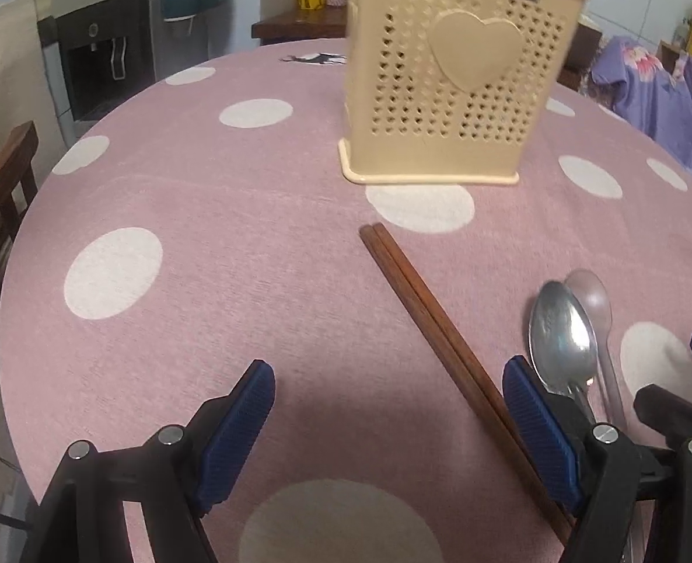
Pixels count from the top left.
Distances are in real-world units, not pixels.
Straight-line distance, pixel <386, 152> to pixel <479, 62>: 82 millimeters.
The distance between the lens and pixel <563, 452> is 64 millimeters.
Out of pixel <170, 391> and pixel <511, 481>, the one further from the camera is pixel <170, 391>.
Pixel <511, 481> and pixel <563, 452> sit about 64 millimeters from each other.
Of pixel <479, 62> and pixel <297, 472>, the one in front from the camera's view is pixel <297, 472>.
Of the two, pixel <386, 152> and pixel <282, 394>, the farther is pixel <386, 152>.
